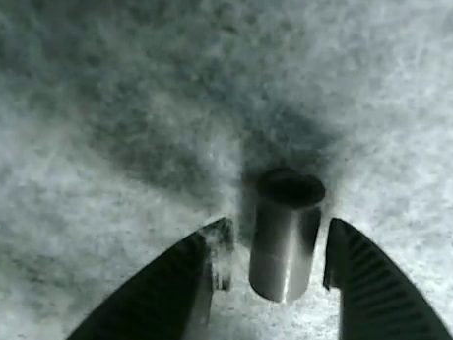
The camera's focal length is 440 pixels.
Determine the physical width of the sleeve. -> 15 mm
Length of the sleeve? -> 35 mm
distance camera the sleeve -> 108 mm
